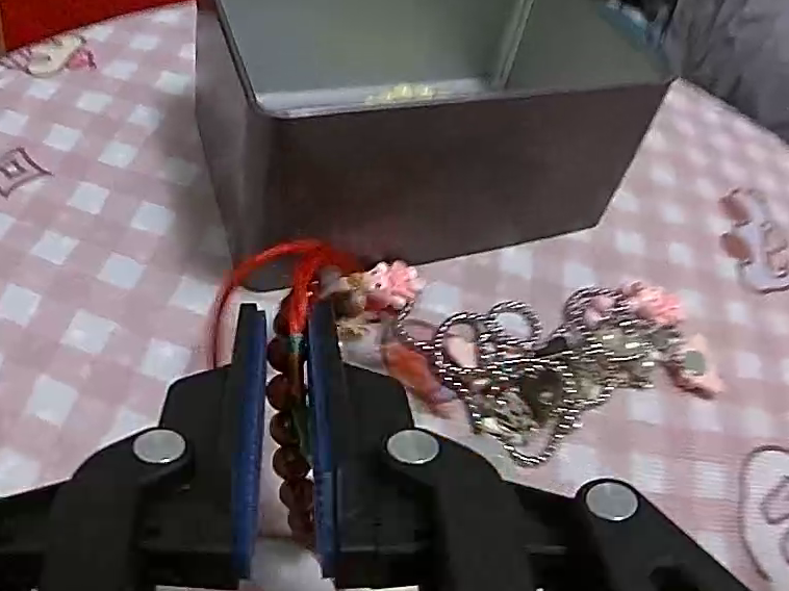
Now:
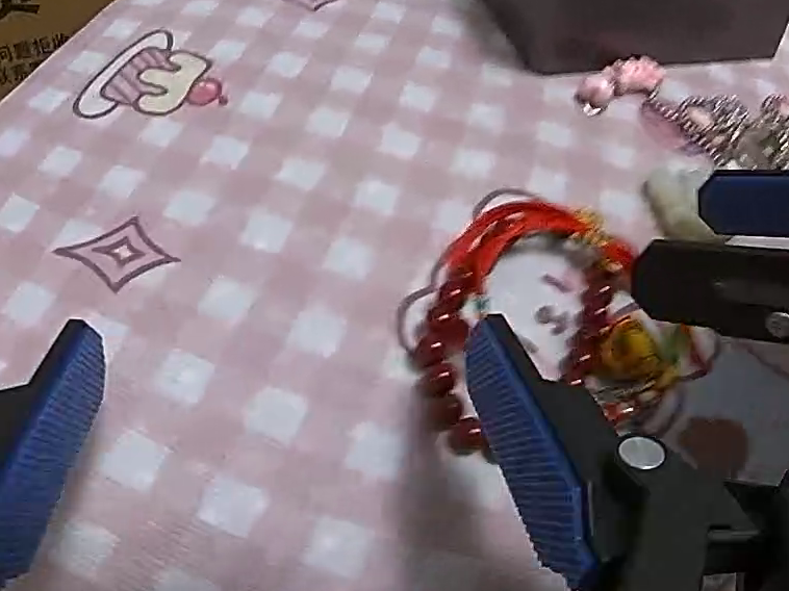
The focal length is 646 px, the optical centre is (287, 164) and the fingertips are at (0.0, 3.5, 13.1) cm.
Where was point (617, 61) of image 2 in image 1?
[358, 271]
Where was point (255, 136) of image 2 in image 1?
out of view
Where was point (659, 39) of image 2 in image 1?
[433, 221]
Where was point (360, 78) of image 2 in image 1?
[28, 303]
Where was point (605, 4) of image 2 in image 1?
[347, 194]
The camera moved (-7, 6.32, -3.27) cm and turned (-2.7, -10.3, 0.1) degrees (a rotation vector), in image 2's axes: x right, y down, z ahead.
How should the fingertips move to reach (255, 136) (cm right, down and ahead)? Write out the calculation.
Match in image 1: out of view, so can't triangulate
Depth ≈ 20.6 cm
Right of the camera = (x − centre x) × depth / focal length = (255 − 287) × 20.6 / 646 = -1.0 cm
Down from the camera = (y − centre y) × depth / focal length = (136 − 164) × 20.6 / 646 = -0.9 cm
From the fingertips = (right, down, depth) − fingertips = (-1.0, -0.9, 20.6) − (0.0, 3.5, 13.1) = (-1.0, -4.4, 7.5) cm
Between the fingers? no
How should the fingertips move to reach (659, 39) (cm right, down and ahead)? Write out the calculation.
Match in image 1: (433, 221)
Lens distortion: too large to triangulate
Depth ≈ 22.1 cm
Right of the camera ≈ 14.7 cm
Down from the camera ≈ -4.9 cm
From the fingertips = (right, down, depth) − fingertips = (14.7, -4.9, 22.1) − (0.0, 3.5, 13.1) = (14.7, -8.4, 9.0) cm
Between the fingers? no
